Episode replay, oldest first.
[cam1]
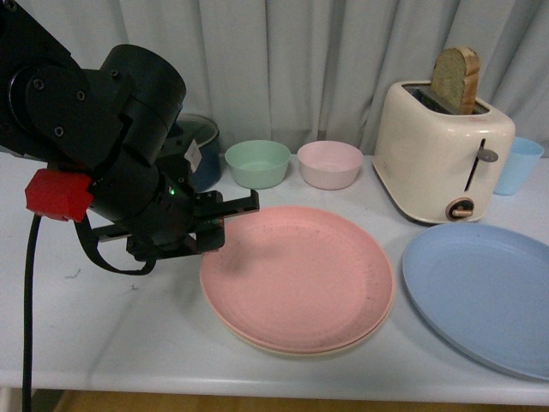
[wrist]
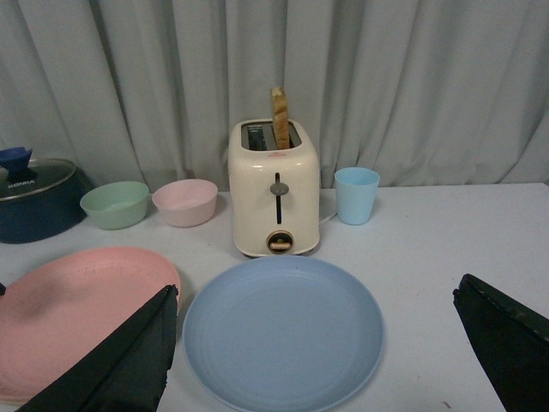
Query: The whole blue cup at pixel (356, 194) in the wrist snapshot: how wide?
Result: The whole blue cup at pixel (356, 194) in the wrist snapshot: about 65 mm.
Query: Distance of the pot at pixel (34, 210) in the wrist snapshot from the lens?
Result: It's about 558 mm away.
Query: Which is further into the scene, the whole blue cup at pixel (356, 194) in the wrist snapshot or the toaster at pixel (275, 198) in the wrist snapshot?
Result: That would be the whole blue cup.
